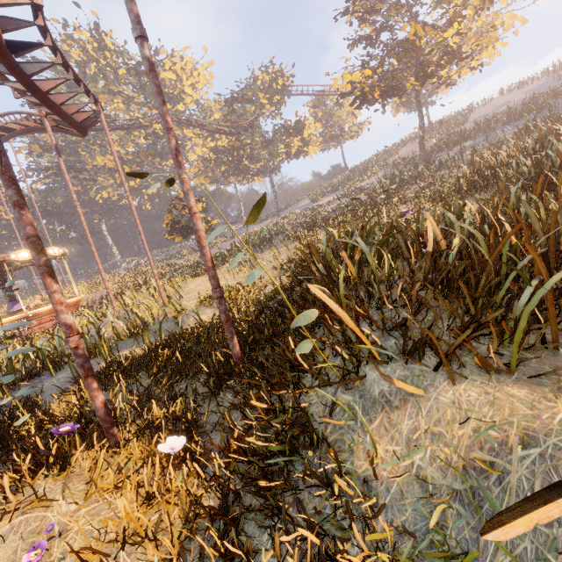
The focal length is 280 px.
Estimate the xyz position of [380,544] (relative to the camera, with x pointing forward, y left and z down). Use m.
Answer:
(2.01, -0.71, 1.89)

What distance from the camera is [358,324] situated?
326 centimetres

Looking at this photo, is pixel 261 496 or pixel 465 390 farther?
pixel 261 496

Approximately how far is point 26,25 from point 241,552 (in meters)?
11.9

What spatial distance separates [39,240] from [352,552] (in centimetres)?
469

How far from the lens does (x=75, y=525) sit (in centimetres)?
283

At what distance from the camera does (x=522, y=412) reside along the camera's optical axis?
1.82m

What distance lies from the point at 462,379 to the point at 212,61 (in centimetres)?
6345

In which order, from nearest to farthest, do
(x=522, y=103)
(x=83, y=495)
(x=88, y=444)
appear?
(x=83, y=495) → (x=88, y=444) → (x=522, y=103)

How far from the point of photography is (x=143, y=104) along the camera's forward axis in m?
45.9

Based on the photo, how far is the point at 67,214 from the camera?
180 feet

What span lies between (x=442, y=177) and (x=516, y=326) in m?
18.5

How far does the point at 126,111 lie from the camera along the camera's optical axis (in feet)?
153

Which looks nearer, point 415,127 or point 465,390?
point 465,390

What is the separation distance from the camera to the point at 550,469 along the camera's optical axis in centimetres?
158

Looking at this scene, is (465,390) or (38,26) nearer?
(465,390)

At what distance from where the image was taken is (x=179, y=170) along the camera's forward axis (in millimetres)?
4406

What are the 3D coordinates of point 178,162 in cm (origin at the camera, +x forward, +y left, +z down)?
(439, 160, -186)

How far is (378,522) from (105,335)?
995 centimetres

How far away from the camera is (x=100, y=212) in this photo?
213 feet

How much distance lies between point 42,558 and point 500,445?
154 inches

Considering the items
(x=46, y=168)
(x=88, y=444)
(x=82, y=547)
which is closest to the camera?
(x=82, y=547)

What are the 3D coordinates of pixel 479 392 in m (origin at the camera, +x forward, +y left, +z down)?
(2.03, -1.43, 0.80)
